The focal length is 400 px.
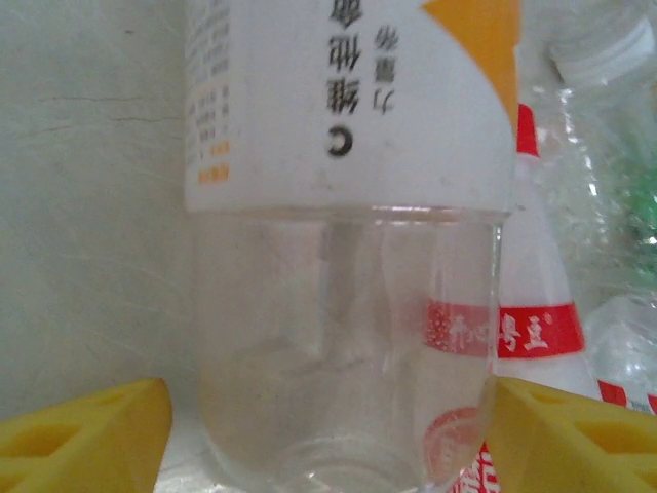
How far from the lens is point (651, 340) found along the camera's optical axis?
158 mm

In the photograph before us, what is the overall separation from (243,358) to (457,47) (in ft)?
0.28

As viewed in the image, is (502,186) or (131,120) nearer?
(502,186)

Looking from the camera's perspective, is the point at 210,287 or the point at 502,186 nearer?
the point at 502,186

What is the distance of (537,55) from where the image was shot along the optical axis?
17.1 centimetres

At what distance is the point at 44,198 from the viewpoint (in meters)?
0.09

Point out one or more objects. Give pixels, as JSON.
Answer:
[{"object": "white-labelled bottle", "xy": [344, 308]}]

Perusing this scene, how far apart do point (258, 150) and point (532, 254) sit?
0.293 ft

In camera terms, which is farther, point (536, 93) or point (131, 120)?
point (536, 93)

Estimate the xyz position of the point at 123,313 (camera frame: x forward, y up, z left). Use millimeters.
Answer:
(98, -16, 49)

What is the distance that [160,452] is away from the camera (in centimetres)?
8.7

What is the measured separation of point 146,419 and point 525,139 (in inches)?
4.98

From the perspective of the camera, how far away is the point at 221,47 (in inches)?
2.61

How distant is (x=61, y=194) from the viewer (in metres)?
0.09

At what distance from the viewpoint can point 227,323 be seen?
0.356ft

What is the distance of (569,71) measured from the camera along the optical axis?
0.17m

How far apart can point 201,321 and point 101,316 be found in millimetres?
24

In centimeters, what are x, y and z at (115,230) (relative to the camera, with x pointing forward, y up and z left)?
(9.7, 0.4, 5.0)
